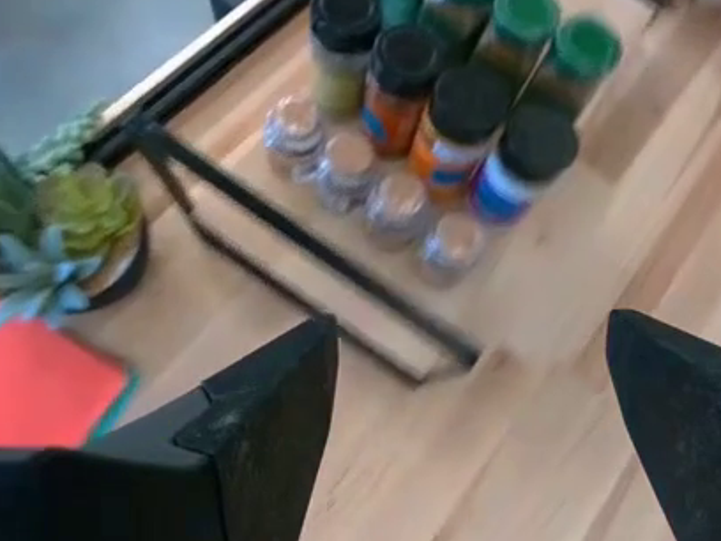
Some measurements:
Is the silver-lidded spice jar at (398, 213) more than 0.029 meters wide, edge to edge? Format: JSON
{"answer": true}

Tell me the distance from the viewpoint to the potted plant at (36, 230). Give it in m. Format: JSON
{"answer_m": 0.341}

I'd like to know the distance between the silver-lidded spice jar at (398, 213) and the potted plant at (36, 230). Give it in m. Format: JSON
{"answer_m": 0.218}

